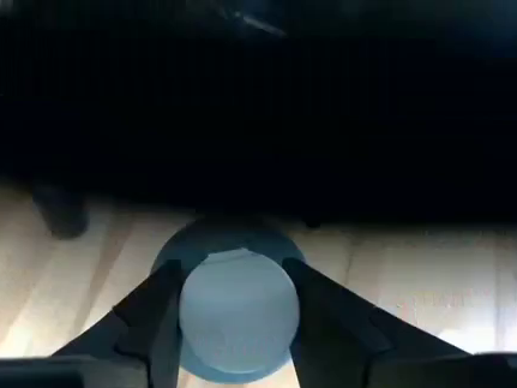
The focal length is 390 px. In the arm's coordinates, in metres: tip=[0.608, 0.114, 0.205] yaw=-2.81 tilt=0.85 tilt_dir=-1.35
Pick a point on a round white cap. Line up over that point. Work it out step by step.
Round white cap: at (240, 314)
Spot straight below the gripper: (241, 279)
Offset right in the picture ≈ -0.005 m
Offset up in the picture ≈ -0.015 m
Picture right, in the arm's axes = (cos(yaw), sin(yaw)) = (cos(-2.81), sin(-2.81)) = (-0.946, -0.326)
Picture up, in the arm's axes = (-sin(yaw), cos(yaw)) = (0.326, -0.946)
Move = offset right × picture right + offset up × picture up = -0.005 × (-0.946, -0.326) + (-0.015) × (0.326, -0.946) = (0.000, 0.016) m
New position = tip + move = (0.608, 0.114) + (0.000, 0.016) = (0.608, 0.130) m
Length of the move = √(0.000² + 0.016²) = 0.016 m
Lined up before moving (within 0.02 m)? 0.016 < 0.02, so yes
